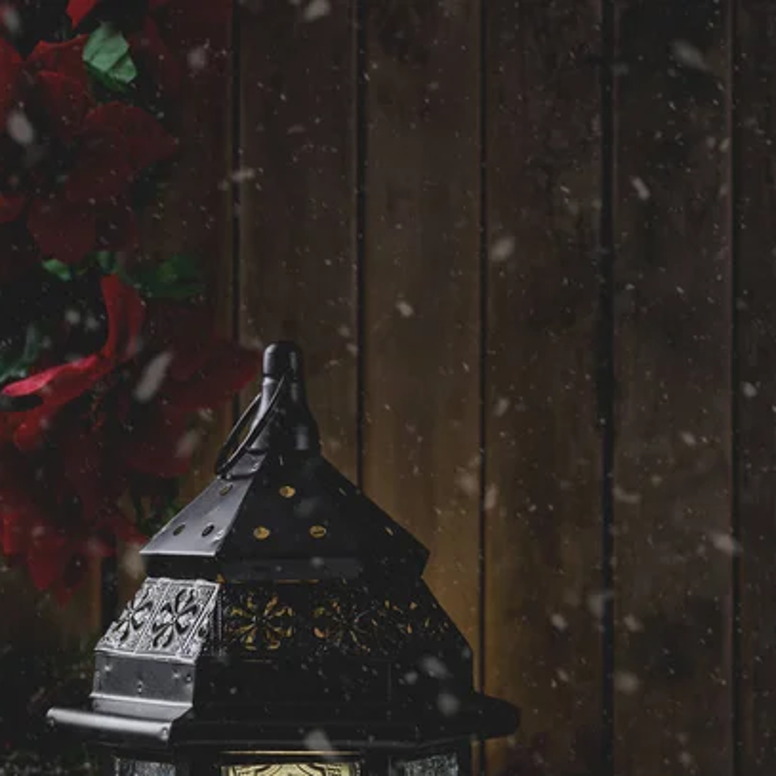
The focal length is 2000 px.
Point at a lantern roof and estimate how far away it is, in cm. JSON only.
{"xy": [285, 612], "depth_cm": 73.5}
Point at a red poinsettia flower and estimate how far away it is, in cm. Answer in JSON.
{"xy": [88, 437], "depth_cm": 85.2}
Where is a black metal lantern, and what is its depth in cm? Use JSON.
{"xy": [296, 715], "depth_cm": 72.0}
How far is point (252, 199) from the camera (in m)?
0.92
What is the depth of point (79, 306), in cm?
88.3
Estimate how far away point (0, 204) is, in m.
0.83
